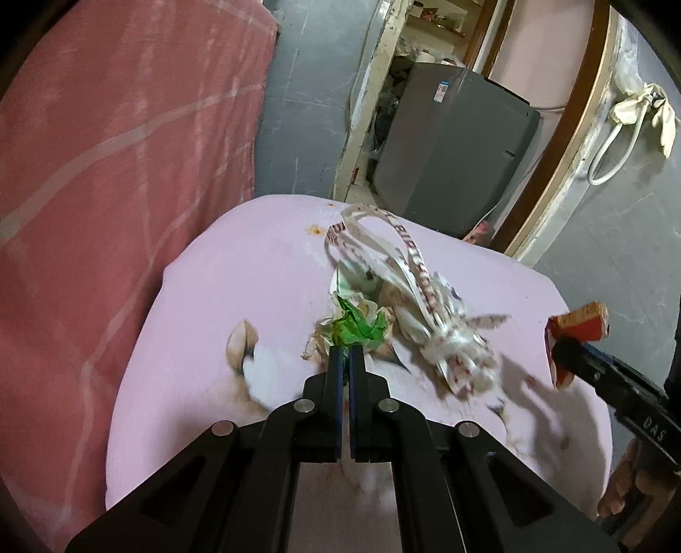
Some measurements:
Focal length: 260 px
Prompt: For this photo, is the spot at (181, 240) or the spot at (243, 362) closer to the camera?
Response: the spot at (243, 362)

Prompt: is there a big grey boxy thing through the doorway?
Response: yes, there is

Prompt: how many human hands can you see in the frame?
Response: one

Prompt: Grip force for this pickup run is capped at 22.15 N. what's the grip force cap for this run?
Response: 22.15 N

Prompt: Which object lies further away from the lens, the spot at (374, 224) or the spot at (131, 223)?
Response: the spot at (374, 224)

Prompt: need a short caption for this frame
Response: Gripper over crumpled litter on a pink surface

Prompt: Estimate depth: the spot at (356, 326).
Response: 128 mm

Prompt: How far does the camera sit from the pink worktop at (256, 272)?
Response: 177 mm

